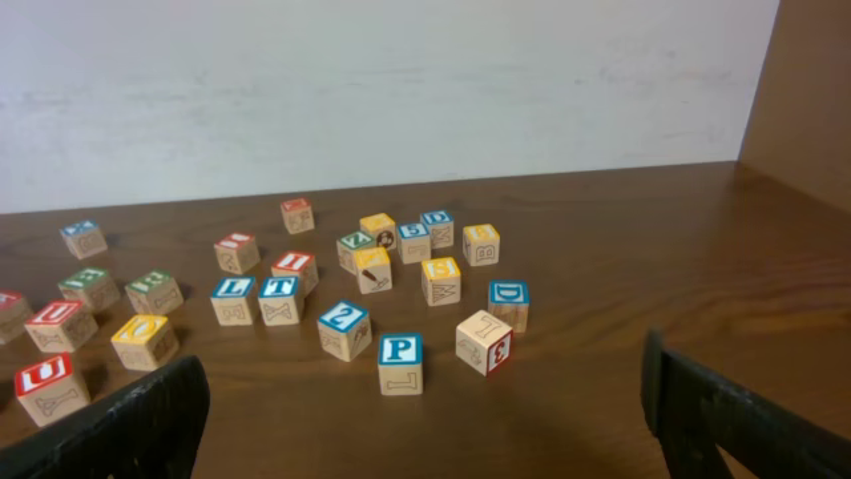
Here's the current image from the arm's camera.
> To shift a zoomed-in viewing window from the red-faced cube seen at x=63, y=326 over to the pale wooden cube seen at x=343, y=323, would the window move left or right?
right
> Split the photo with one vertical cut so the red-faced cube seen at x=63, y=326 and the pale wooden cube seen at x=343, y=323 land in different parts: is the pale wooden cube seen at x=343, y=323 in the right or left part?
right
